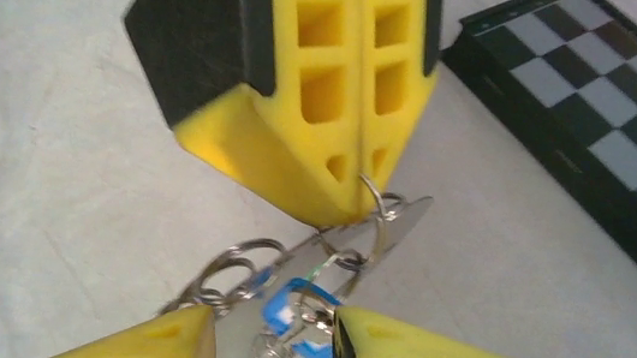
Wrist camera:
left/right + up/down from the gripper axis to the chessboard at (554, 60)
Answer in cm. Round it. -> It's 23 centimeters right and 3 centimeters down in the gripper's frame.
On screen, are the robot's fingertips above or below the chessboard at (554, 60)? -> In the picture, the robot's fingertips are below the chessboard at (554, 60).
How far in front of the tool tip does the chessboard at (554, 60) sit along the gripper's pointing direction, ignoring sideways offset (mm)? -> 312 millimeters from the fingertips.
